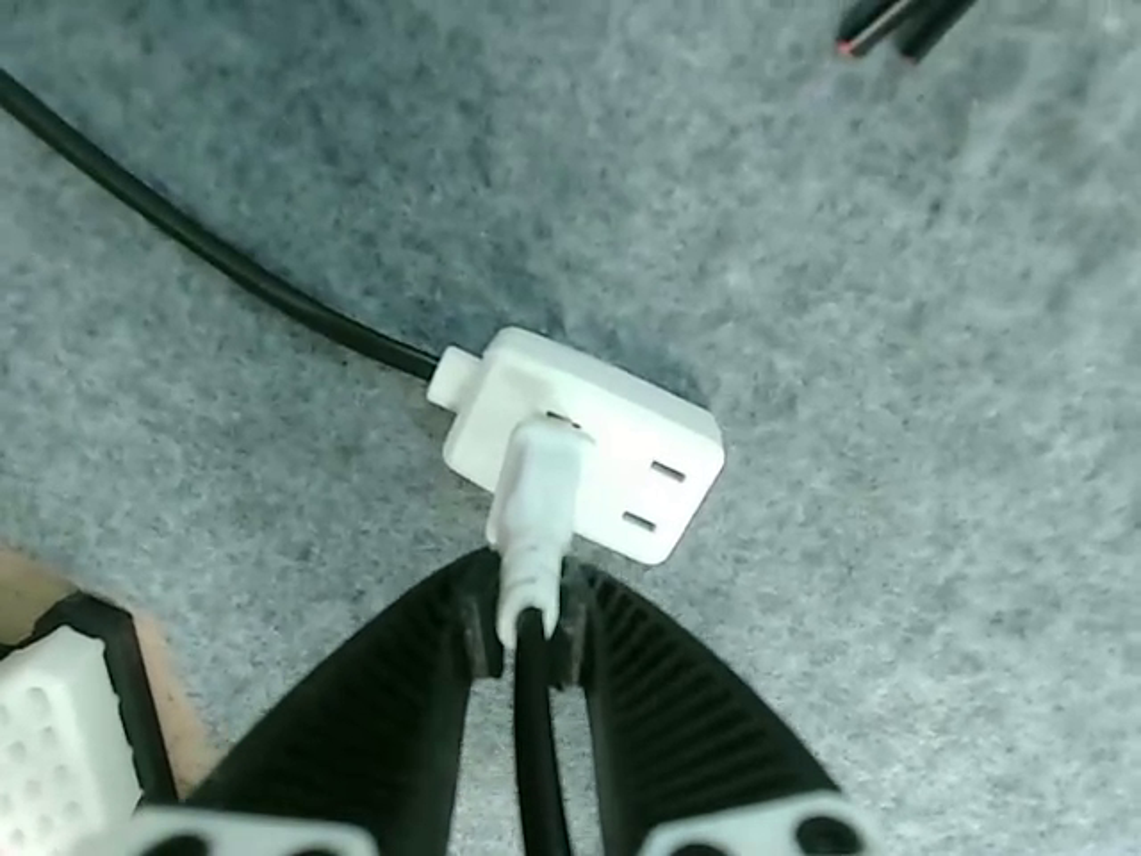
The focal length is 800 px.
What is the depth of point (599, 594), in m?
0.115
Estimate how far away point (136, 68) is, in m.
0.119
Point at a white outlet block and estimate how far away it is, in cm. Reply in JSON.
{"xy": [615, 457], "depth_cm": 13.5}
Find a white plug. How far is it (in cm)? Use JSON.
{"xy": [539, 493], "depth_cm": 12.1}
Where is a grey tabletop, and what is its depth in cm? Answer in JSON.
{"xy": [926, 323], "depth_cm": 14.0}
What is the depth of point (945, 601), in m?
0.168
